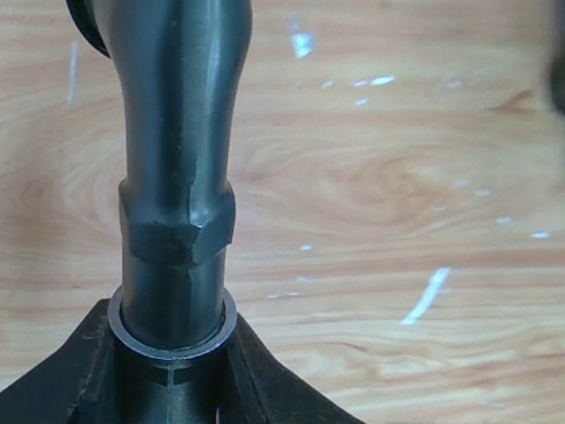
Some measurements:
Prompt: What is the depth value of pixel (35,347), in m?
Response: approx. 0.218 m

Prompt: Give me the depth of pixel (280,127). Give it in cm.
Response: approx. 25.0 cm

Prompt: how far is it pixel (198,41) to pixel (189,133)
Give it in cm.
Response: approx. 1.3 cm

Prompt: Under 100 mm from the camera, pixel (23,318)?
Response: nope

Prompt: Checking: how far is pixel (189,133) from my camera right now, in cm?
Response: approx. 8.5 cm

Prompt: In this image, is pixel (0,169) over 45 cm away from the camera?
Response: nope

